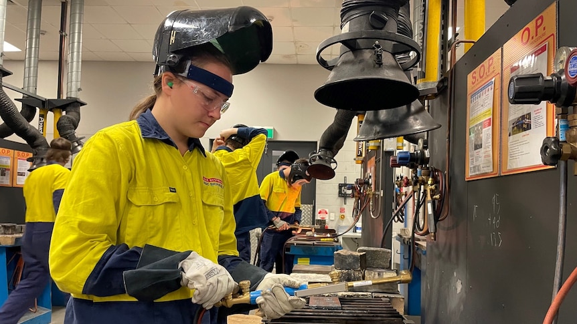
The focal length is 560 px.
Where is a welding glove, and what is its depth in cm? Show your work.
Pixel: (205, 280)
Edge pixels: (184, 259), (223, 297)
Size in the image = √((223 - 184)² + (297 - 259)²) = 54 px
Real size ≈ 13.7 cm
Depth = focal length · real size / size in the image = 560 · 13.7 / 54 = 142.1 cm
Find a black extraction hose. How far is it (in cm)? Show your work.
Pixel: (71, 125)
Edge pixels: (69, 103), (73, 153)
Size in the image = √((73 - 69)² + (153 - 103)²) = 50 px
Real size ≈ 39.9 cm
Depth = focal length · real size / size in the image = 560 · 39.9 / 50 = 446.9 cm
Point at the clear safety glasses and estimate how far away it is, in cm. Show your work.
Pixel: (208, 98)
Edge pixels: (181, 79), (226, 110)
Size in the image = √((226 - 181)² + (110 - 79)²) = 55 px
Real size ≈ 15.4 cm
Depth = focal length · real size / size in the image = 560 · 15.4 / 55 = 156.8 cm
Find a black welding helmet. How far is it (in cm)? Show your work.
Pixel: (217, 31)
Edge pixels: (154, 38), (271, 34)
Size in the image = √((271 - 154)² + (38 - 34)²) = 117 px
Real size ≈ 32.3 cm
Depth = focal length · real size / size in the image = 560 · 32.3 / 117 = 154.6 cm
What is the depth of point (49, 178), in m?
3.457
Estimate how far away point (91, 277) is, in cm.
135.4
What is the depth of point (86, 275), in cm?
135.2
